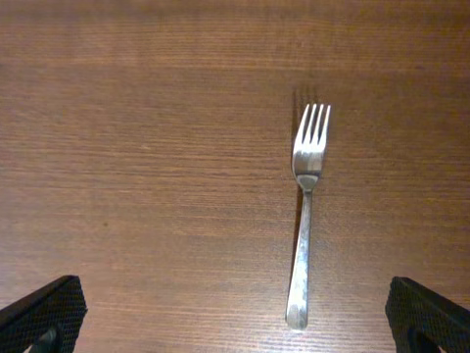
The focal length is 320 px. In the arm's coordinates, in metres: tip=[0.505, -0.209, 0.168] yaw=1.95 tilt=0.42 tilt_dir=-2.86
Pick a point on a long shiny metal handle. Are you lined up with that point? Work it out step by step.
Long shiny metal handle: pixel (299, 290)
Going straight down, the gripper lands at: (224, 214)
Gap right in the image ≈ 0.063 m
Gap up in the image ≈ -0.065 m
Image right, in the arm's axes = (cos(yaw), sin(yaw)) = (cos(1.95), sin(1.95)) = (-0.370, 0.929)
Image up, in the arm's axes = (-sin(yaw), cos(yaw)) = (-0.929, -0.370)
Move = gap right × image right + gap up × image up = 0.063 × (-0.370, 0.929) + (-0.065) × (-0.929, -0.370) = (0.037, 0.083) m
Goal = tip + move = (0.505, -0.209) + (0.037, 0.083) = (0.542, -0.126) m
Distance to move = √(0.037² + 0.083²) = 0.091 m
Lined up (within 0.02 m)? 0.091 ≥ 0.02, so no
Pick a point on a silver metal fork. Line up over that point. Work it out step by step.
Silver metal fork: pixel (309, 143)
Going straight down, the gripper lands at: (224, 214)
Gap right in the image ≈ 0.069 m
Gap up in the image ≈ 0.060 m
Image right, in the arm's axes = (cos(yaw), sin(yaw)) = (cos(1.95), sin(1.95)) = (-0.370, 0.929)
Image up, in the arm's axes = (-sin(yaw), cos(yaw)) = (-0.929, -0.370)
Move = gap right × image right + gap up × image up = 0.069 × (-0.370, 0.929) + 0.060 × (-0.929, -0.370) = (-0.081, 0.042) m
Goal = tip + move = (0.505, -0.209) + (-0.081, 0.042) = (0.424, -0.167) m
Distance to move = √((-0.081)² + 0.042²) = 0.091 m
Lined up to begin with (within 0.02 m)? 0.091 ≥ 0.02, so no
